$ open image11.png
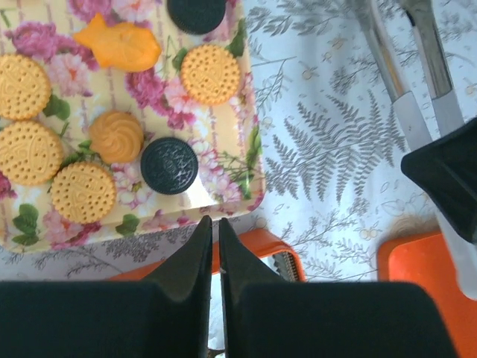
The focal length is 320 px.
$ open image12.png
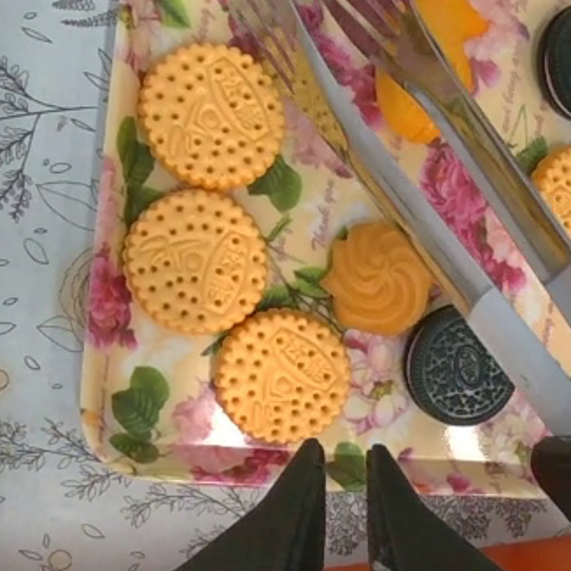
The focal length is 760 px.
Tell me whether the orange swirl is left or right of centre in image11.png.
Left.
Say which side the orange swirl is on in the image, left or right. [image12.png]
Right.
